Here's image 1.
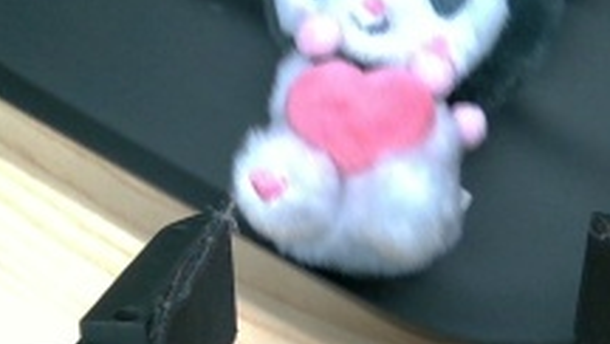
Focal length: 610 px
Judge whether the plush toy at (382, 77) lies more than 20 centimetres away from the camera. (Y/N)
N.

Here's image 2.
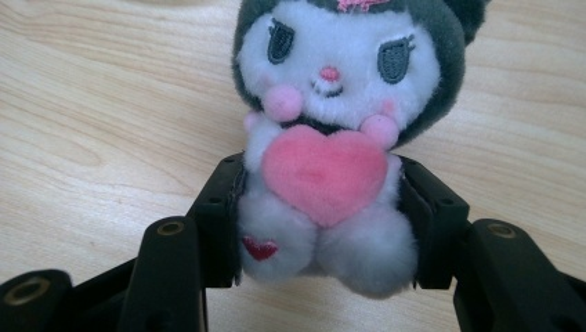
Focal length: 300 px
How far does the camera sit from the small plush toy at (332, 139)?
That's 7.3 centimetres.

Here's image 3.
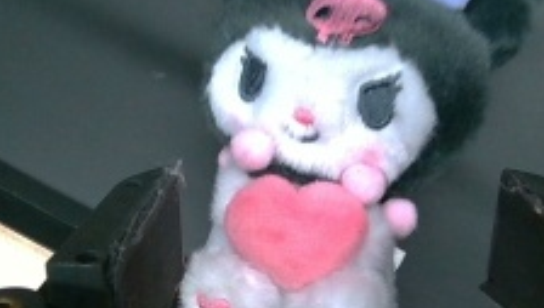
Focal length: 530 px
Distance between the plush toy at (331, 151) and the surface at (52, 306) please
I get 7.1 centimetres.

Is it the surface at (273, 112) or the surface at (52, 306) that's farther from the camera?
The surface at (273, 112), I'd say.

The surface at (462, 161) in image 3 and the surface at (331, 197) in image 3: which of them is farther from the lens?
The surface at (462, 161) in image 3 is further away.

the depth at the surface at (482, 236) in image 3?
16.0 centimetres, roughly.

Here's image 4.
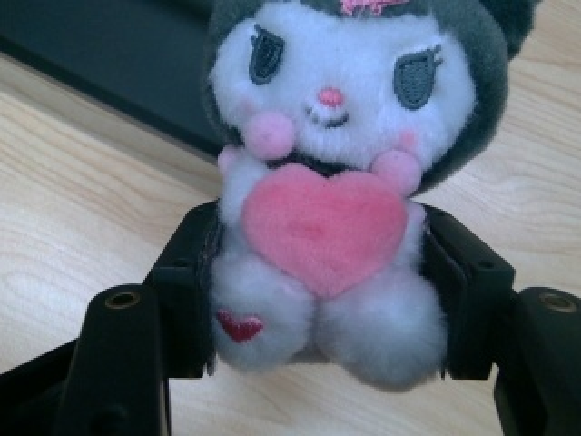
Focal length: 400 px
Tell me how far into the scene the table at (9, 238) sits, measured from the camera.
I'd say 18.4 centimetres.

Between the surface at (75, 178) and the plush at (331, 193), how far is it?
About 16.2 centimetres.

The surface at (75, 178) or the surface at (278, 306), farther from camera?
My answer is the surface at (75, 178).

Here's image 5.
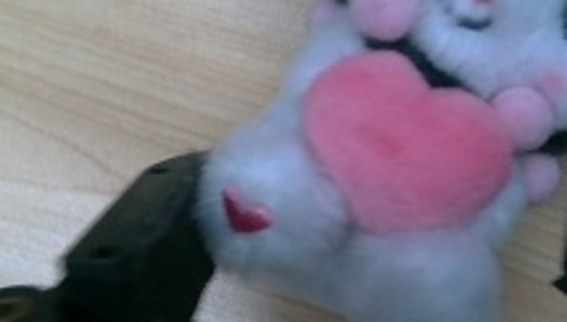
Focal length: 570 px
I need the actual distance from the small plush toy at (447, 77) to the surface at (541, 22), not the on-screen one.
Best guess: 2.0 centimetres.

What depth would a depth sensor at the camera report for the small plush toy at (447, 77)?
Around 7.5 centimetres.

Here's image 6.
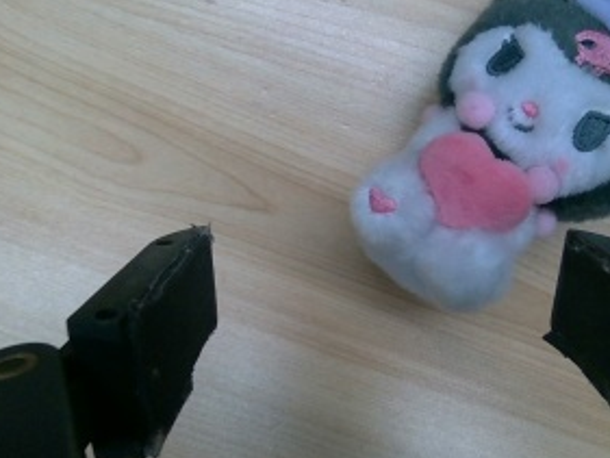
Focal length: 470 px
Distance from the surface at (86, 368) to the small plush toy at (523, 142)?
Approximately 11.6 centimetres.

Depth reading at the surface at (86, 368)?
Close to 6.8 centimetres.

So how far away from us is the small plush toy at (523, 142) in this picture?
12.6 centimetres.

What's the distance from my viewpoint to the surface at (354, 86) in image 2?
Around 7.2 centimetres.

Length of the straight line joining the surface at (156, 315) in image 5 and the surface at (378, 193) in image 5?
Estimated: 3.3 centimetres.

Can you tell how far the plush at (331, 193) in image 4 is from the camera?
The depth is 7.2 centimetres.

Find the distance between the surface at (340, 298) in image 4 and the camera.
Roughly 7.4 centimetres from the viewpoint.

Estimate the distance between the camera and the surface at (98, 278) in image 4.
About 18.5 centimetres.

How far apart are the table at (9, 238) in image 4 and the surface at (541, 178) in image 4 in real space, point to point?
About 26.7 centimetres, straight-line.

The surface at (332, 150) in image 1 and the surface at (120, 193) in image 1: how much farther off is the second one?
That's about 5.2 centimetres.

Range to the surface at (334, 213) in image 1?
Estimated at 13.1 centimetres.

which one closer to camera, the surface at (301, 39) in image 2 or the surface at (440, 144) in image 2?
The nearer one is the surface at (301, 39) in image 2.

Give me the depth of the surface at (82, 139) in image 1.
Around 18.7 centimetres.

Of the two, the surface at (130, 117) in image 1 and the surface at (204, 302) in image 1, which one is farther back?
I think the surface at (130, 117) in image 1.

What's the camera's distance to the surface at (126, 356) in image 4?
The surface at (126, 356) in image 4 sits about 5.6 centimetres away.

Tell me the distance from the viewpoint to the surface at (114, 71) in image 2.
Close to 14.9 centimetres.

